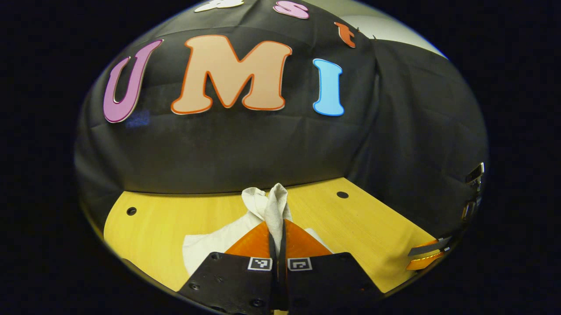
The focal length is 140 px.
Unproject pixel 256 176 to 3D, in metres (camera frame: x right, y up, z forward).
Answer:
(-0.088, -0.065, 0.502)

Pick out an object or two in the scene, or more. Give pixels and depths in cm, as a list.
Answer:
- trousers (269, 205): 14.9 cm

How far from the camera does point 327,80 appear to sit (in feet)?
1.488

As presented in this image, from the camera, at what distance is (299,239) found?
98 mm

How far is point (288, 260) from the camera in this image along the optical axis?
0.064 m

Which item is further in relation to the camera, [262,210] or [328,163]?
[328,163]

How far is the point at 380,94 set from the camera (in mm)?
586

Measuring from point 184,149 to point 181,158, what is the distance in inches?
1.42

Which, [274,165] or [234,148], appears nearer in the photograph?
[234,148]

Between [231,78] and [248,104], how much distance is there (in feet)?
0.359

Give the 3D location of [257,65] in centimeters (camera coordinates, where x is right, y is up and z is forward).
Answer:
(-7.2, 32.6, 32.9)

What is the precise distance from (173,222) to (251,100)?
0.479 meters

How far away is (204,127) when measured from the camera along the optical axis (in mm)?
353

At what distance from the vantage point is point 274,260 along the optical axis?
0.071m

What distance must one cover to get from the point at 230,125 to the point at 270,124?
131 millimetres

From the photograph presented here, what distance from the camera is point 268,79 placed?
1.214 ft

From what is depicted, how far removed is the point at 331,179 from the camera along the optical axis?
683mm

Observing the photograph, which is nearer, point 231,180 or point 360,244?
point 360,244
